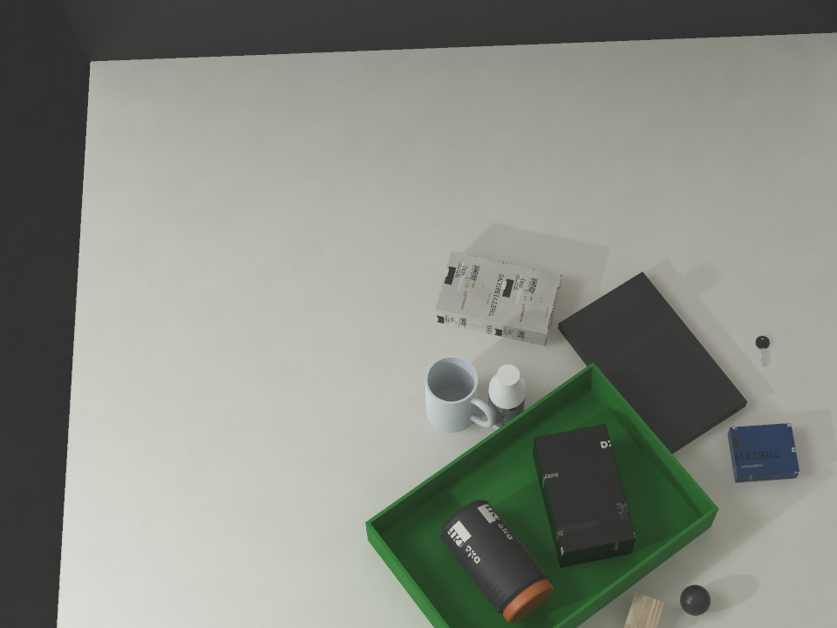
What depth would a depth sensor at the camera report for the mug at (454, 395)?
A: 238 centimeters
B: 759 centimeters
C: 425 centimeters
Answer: A: 238 centimeters
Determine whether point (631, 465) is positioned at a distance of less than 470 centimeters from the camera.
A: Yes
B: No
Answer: A: Yes
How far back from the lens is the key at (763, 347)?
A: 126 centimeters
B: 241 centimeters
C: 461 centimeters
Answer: B: 241 centimeters
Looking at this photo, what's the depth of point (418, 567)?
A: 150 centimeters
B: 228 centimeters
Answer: B: 228 centimeters
